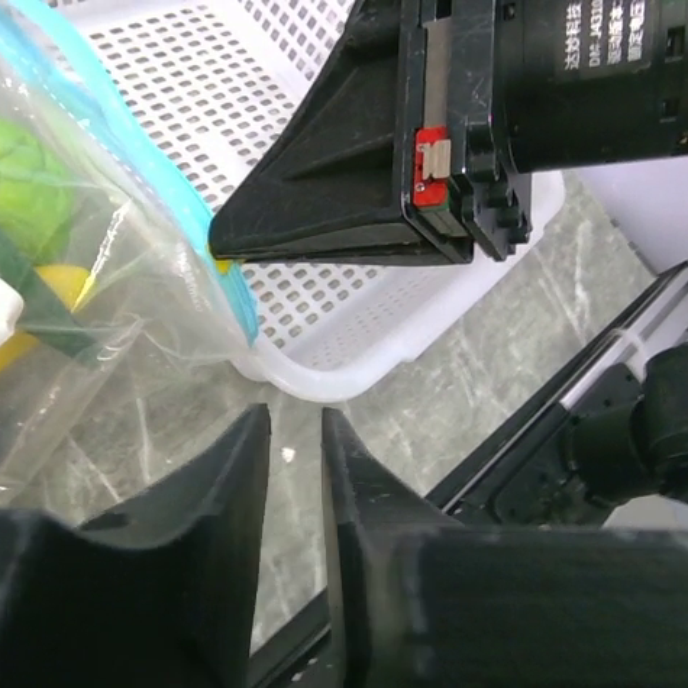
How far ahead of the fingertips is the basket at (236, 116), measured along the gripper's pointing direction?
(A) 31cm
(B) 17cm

(A) 31cm

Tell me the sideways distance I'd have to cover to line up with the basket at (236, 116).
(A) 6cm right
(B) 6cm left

(B) 6cm left

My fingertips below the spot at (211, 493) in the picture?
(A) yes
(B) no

(B) no

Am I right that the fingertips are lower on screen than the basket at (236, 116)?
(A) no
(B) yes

(B) yes

